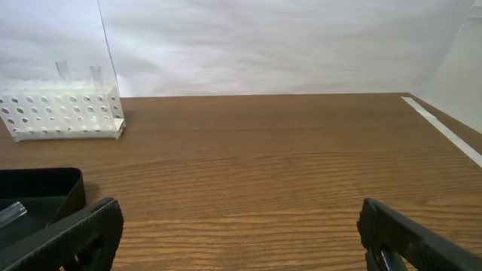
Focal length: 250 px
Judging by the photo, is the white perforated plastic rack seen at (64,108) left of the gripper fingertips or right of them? left
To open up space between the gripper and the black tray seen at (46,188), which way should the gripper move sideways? right
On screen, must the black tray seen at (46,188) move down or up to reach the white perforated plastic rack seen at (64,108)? up
